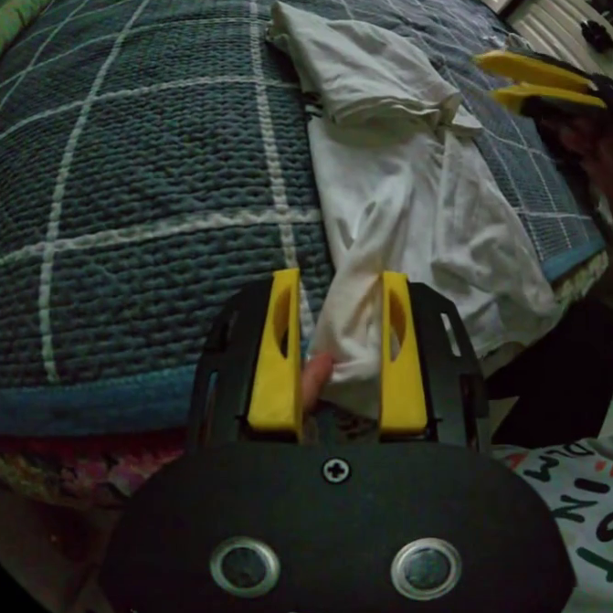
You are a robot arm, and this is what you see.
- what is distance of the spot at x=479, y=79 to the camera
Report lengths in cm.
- I'd say 35.2 centimeters.
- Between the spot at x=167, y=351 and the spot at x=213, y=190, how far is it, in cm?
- It's about 11.6 centimeters.
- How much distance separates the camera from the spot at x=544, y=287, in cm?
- That's 24.3 centimeters.
